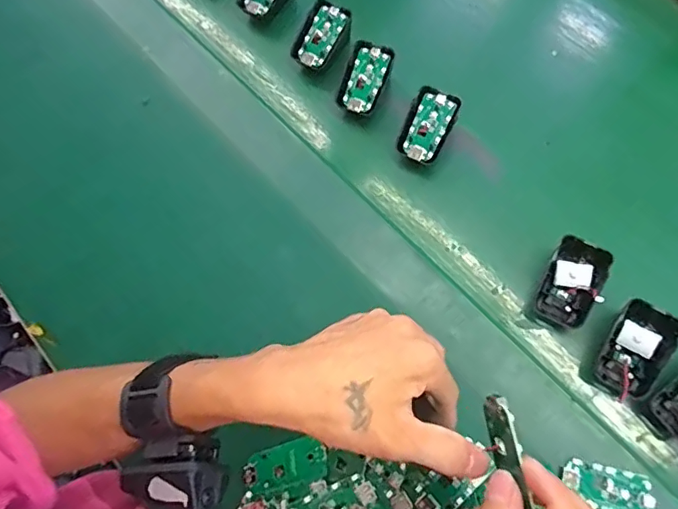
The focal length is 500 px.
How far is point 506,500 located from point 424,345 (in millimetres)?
91

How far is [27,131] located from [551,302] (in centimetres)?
60.2

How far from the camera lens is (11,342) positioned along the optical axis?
668 millimetres

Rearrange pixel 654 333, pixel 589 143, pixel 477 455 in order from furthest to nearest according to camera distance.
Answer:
1. pixel 589 143
2. pixel 654 333
3. pixel 477 455

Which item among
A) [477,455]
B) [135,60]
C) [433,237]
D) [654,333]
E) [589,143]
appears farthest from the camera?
[135,60]

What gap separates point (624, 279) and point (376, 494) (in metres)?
0.315

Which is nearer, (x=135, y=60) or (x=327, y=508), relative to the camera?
(x=327, y=508)

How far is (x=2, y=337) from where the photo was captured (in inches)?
26.72

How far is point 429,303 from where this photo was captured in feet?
1.392

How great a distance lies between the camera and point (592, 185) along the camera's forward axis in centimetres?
49.3

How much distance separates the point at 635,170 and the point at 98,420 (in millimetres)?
516

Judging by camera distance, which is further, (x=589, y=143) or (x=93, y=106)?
(x=93, y=106)

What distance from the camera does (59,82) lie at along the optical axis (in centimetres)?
59.0

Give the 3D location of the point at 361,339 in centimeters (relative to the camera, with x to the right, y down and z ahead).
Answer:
(1.5, 5.2, 30.9)

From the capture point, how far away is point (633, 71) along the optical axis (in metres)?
0.481

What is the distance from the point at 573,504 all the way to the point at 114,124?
0.622 metres

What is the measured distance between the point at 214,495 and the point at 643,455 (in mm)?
318

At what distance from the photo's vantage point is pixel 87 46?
58.1 centimetres

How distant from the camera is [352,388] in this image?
0.945 feet

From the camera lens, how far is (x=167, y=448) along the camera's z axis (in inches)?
12.85

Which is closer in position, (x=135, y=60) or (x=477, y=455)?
(x=477, y=455)

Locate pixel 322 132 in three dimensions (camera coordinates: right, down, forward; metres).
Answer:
(-0.015, -0.122, 0.492)

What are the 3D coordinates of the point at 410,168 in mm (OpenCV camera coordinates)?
(70, -84, 477)
